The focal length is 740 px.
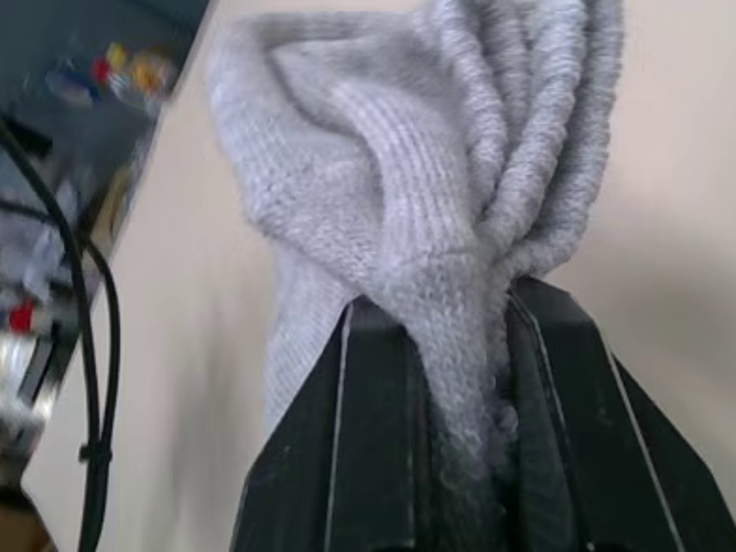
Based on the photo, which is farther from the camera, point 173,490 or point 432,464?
point 173,490

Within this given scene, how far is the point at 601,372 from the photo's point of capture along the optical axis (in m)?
0.069

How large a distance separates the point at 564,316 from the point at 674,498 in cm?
2.1

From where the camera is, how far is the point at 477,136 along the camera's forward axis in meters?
0.086

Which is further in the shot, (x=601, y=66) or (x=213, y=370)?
(x=213, y=370)

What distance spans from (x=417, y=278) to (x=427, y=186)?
0.011 m

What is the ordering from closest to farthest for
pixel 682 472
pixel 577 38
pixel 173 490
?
pixel 682 472 < pixel 577 38 < pixel 173 490

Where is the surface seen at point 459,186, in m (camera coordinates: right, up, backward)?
(0.010, 0.010, -0.079)

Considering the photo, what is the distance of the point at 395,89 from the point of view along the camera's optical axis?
91mm

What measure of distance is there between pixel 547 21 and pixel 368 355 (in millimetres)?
50

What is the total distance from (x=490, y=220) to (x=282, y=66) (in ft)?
0.143

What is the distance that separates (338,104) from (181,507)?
35.0 cm

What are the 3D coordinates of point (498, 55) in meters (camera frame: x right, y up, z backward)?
(0.017, 0.029, -0.093)

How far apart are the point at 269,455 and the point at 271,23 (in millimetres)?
78

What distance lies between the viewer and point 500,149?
3.37 inches

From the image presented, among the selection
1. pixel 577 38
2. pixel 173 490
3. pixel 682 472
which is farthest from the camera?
pixel 173 490

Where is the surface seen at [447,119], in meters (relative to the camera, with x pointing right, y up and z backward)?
(0.010, 0.019, -0.088)

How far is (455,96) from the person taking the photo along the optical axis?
0.302 feet

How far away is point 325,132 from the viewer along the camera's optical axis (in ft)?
0.310

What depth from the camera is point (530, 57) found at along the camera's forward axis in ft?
0.301

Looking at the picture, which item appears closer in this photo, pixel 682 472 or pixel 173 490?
pixel 682 472

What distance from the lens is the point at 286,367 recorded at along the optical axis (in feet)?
0.347

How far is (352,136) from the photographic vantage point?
0.303 ft
